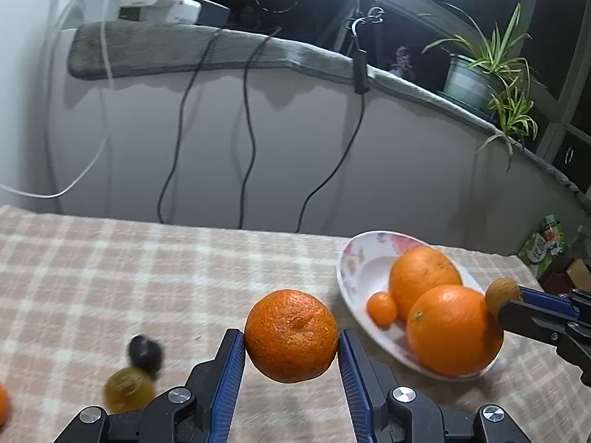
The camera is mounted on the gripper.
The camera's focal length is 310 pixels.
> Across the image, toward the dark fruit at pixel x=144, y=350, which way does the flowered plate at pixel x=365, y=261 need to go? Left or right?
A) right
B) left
B
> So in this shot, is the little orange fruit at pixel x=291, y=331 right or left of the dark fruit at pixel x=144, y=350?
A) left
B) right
B
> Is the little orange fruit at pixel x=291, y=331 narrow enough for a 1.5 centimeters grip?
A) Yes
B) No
B
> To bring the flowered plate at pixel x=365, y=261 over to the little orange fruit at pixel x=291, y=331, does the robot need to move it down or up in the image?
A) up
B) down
B
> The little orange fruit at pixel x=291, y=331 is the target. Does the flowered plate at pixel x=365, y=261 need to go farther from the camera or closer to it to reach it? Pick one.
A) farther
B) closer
B
